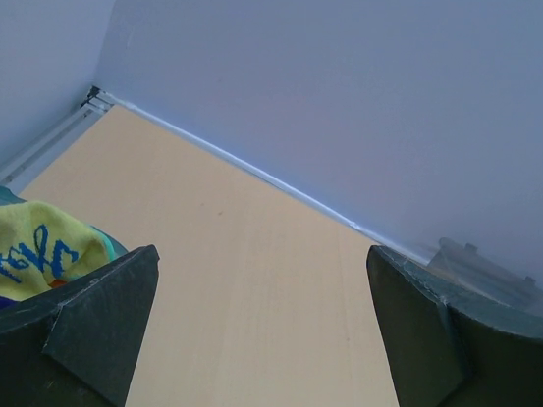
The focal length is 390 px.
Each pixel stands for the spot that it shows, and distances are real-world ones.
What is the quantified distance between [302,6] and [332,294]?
481 millimetres

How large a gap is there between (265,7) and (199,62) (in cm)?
15.4

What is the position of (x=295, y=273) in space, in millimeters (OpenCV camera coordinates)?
(39, 115, 633)

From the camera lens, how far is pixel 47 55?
20.59 inches

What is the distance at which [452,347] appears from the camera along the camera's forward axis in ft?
0.260

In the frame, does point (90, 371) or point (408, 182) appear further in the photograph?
point (408, 182)

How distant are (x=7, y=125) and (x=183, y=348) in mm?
371

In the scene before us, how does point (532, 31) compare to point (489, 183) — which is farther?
point (489, 183)

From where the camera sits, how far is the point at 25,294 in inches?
14.53

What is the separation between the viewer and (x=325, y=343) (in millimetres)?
554

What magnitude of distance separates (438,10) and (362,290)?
0.487m

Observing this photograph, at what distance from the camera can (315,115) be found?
74.7 centimetres

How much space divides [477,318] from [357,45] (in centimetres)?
66.5

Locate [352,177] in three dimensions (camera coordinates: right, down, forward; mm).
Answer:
(175, -56, 822)

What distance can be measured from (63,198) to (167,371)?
0.854ft

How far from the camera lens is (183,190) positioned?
2.083 feet

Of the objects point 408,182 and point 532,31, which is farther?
point 408,182

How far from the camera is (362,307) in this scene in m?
0.659

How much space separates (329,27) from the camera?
2.130ft

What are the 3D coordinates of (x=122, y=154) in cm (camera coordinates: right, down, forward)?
(-24.0, -7.9, 62.1)

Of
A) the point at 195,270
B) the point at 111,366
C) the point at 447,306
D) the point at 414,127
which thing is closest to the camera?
the point at 447,306

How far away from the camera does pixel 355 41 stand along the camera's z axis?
65.8 cm

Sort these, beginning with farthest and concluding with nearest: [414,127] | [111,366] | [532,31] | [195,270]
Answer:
[414,127], [532,31], [195,270], [111,366]
